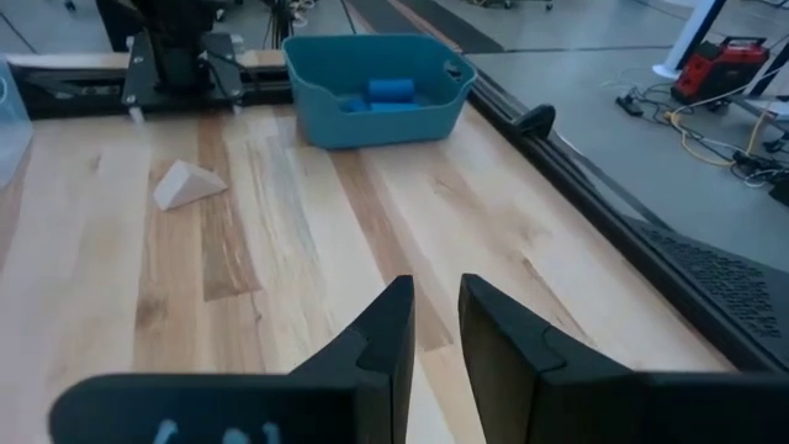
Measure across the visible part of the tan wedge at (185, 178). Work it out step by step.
Actual size ≈ 3.8 cm
Endpoints: (179, 160), (193, 200)
Size in pixels = √((193 − 179)² + (200 − 160)²) = 42 px
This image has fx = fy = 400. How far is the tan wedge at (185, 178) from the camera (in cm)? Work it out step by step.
Distance from the camera = focal length × actual size / size in pixels = 400 × 3.8 / 42 = 36.2 cm
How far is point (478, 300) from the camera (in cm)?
8.6
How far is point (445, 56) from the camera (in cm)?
51.0
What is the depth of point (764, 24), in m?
3.06
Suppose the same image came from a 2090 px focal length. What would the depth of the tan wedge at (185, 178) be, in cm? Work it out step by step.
Distance from the camera = focal length × actual size / size in pixels = 2090 × 3.8 / 42 = 189.1 cm
